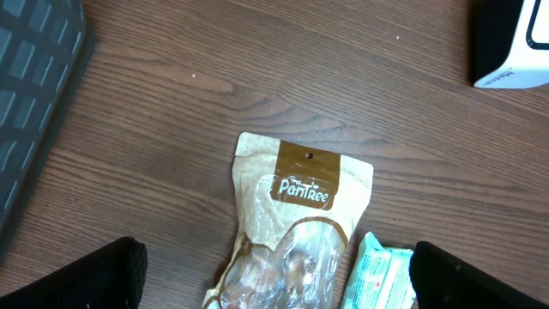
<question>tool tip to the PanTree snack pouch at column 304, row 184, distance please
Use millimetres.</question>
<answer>around 191 mm</answer>
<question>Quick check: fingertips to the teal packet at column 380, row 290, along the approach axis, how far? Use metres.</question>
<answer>around 0.13 m</answer>
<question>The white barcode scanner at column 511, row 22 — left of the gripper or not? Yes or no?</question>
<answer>no</answer>
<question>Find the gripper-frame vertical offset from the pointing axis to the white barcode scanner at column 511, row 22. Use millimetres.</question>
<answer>up 70 mm</answer>
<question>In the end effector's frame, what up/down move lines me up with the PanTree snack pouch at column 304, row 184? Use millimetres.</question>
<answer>down 80 mm</answer>
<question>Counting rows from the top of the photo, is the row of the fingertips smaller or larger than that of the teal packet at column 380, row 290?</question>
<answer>smaller</answer>
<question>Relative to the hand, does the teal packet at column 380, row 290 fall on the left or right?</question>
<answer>right</answer>
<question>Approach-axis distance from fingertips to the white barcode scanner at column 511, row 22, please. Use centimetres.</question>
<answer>around 24 cm</answer>
